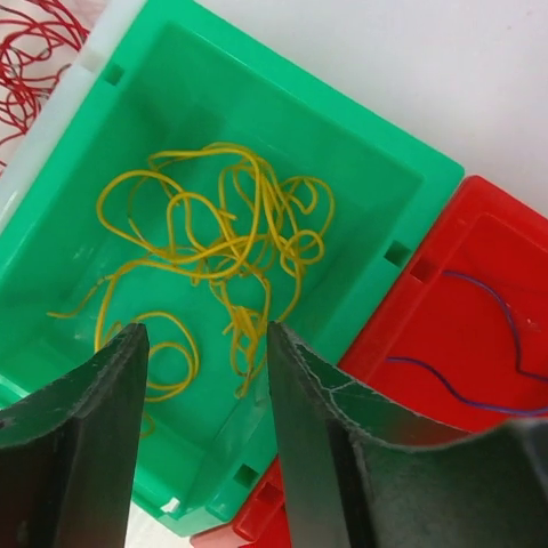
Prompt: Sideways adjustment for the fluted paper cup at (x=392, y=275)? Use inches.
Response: Not found.

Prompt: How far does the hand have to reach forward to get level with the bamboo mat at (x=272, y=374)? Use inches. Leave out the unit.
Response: Can't see any bamboo mat.

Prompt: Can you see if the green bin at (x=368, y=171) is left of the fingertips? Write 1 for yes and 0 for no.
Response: 0

